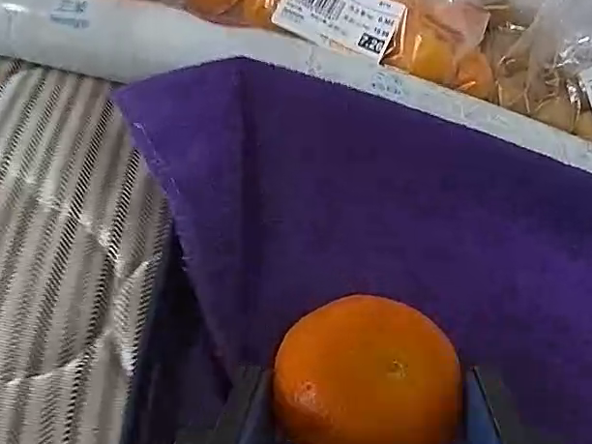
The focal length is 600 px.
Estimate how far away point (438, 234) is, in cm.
22.9
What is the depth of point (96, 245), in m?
0.179
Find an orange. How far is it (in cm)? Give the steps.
Pixel: (369, 377)
Opposite edges: (274, 390), (460, 390)
Size in the image = 460 - 274 = 186 px
Real size ≈ 3.6 cm
Distance = focal length * real size / size in the image = 600 * 3.6 / 186 = 11.6 cm
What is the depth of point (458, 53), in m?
0.286
